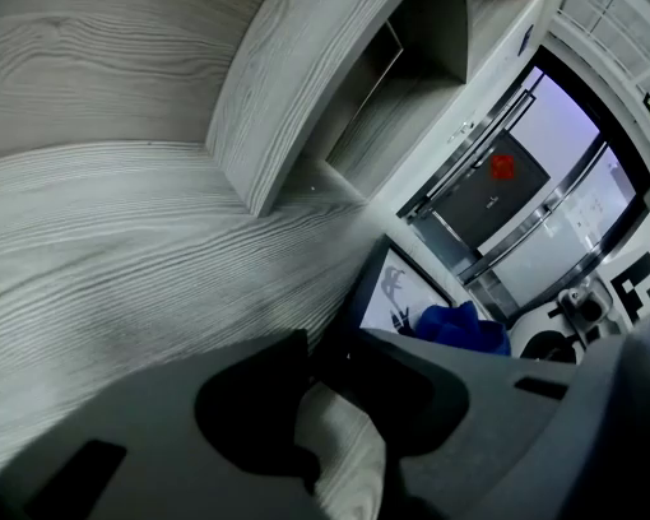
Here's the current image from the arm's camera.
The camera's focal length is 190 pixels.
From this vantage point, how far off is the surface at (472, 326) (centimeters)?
The surface at (472, 326) appears at a camera distance of 13.6 cm.
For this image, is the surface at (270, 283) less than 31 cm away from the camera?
Yes
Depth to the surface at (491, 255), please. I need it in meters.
From the lens, the surface at (491, 255) is about 2.001 m away.
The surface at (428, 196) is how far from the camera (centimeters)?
The estimated depth of the surface at (428, 196) from the camera is 223.1 cm.
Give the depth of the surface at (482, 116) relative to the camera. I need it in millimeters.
In camera coordinates, the surface at (482, 116) has a depth of 1046 mm.
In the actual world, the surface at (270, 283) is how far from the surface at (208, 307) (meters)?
As the crow flies, the surface at (270, 283) to the surface at (208, 307) is 0.044 m.
